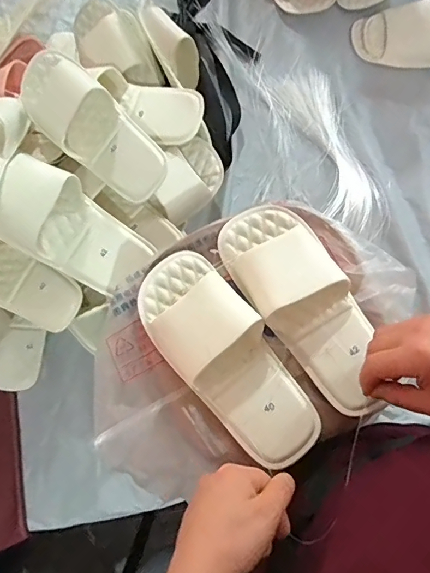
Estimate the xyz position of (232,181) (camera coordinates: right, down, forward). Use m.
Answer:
(0.030, -0.179, 0.748)

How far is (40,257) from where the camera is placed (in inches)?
21.78

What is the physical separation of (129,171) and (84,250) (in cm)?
11.7

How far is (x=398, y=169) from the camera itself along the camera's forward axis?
0.765 meters

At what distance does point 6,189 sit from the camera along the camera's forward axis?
517 mm

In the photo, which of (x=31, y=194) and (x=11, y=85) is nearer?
(x=31, y=194)

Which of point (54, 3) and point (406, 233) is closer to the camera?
point (406, 233)

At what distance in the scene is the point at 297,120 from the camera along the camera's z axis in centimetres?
77.7

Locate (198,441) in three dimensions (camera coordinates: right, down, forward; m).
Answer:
(-0.016, 0.150, 0.424)

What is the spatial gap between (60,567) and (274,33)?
4.703ft

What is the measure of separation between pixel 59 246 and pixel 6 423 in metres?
0.287

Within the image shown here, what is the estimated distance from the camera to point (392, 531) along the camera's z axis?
24.7 centimetres

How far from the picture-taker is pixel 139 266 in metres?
0.568

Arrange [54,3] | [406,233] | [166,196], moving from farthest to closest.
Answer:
[54,3]
[406,233]
[166,196]

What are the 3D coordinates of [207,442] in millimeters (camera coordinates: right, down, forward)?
(-8, 151, 423)

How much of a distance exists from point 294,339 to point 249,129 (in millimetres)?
470

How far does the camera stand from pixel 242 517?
31.6 cm

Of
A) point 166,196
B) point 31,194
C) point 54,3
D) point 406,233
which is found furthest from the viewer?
point 54,3

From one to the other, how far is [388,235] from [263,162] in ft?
0.797

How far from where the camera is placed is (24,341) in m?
0.656

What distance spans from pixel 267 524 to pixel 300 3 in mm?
890

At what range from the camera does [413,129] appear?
0.785 meters

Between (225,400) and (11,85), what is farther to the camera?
(11,85)
